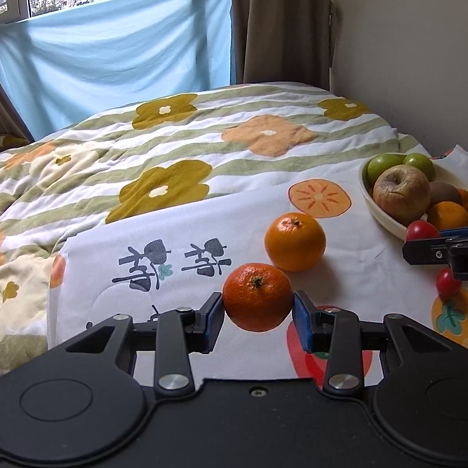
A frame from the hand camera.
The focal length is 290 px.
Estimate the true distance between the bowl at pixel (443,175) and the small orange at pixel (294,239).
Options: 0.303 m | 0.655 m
0.303 m

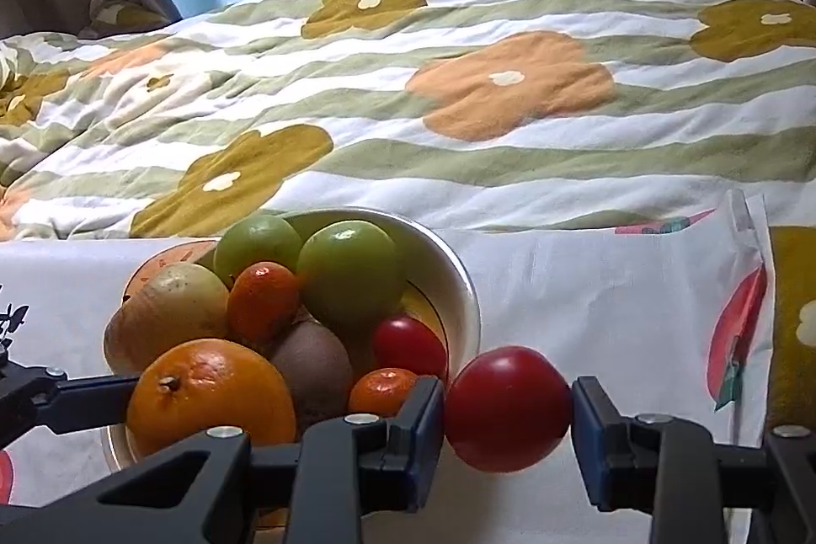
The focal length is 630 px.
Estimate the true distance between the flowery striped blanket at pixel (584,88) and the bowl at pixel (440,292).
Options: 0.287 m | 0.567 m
0.567 m

